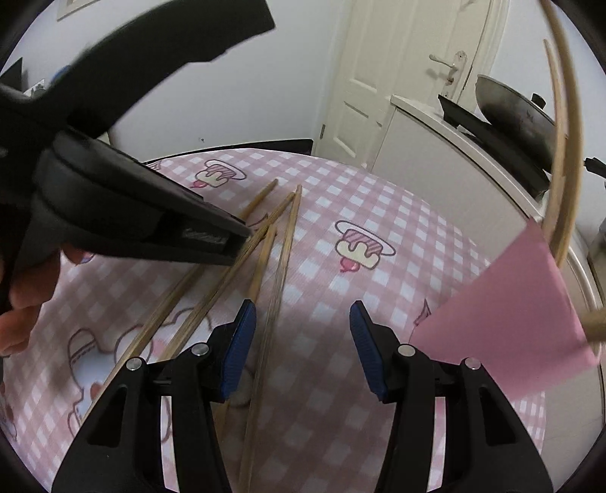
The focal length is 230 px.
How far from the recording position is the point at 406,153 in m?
0.398

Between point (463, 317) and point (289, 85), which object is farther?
point (289, 85)

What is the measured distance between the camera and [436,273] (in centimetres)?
17.6

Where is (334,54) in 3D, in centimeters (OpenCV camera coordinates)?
(20.3, -118.6, 106.9)

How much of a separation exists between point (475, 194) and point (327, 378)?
352 millimetres

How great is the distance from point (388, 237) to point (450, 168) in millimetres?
252

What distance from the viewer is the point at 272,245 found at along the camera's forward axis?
0.166 meters

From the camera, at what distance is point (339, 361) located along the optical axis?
4.79 inches

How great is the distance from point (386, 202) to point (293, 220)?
0.106 meters

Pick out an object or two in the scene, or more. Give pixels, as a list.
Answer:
- pink cup [508,303]

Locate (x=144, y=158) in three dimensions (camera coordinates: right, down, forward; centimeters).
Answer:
(-99.7, -56.6, 116.4)

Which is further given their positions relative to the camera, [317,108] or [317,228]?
[317,108]

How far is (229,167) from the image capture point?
222 mm

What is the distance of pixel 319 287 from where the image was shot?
5.96 inches

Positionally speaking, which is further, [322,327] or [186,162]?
[186,162]

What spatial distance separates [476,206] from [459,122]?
0.169 metres

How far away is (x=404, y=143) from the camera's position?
397 mm

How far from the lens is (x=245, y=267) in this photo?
152 millimetres
